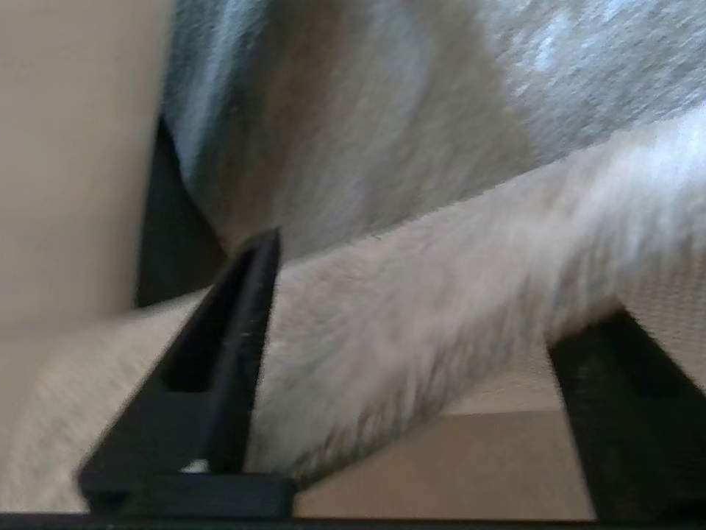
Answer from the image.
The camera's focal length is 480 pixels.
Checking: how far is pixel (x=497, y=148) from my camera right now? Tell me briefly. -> I'd say 25.1 cm.
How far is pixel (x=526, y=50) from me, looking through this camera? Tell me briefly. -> The camera is 23.7 cm from pixel (x=526, y=50).
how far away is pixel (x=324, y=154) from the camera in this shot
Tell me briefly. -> Somewhere near 34.5 cm.
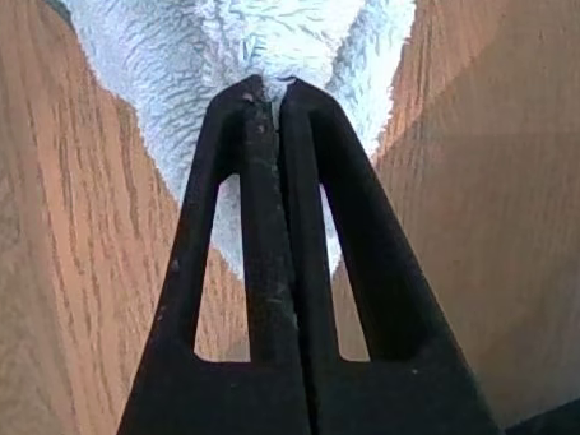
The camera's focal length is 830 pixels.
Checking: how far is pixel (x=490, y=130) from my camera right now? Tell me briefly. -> I'd say 49.4 cm.
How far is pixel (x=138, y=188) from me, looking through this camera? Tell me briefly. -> The camera is 50.1 cm from pixel (x=138, y=188).
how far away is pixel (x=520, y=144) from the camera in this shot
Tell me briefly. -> Somewhere near 50.0 cm.
